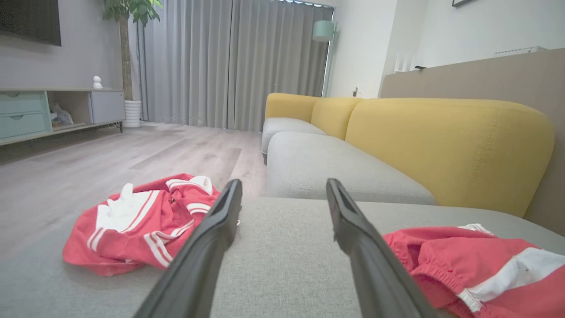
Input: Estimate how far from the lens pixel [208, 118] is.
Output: 11.7 feet.
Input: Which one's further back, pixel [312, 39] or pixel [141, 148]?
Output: Pixel [312, 39].
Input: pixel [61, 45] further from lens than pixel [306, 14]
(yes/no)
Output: No.
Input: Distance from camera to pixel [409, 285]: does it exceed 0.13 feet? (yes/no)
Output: Yes.
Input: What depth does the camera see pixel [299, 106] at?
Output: 9.3 feet.
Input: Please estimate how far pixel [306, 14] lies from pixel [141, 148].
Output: 10.1 feet.
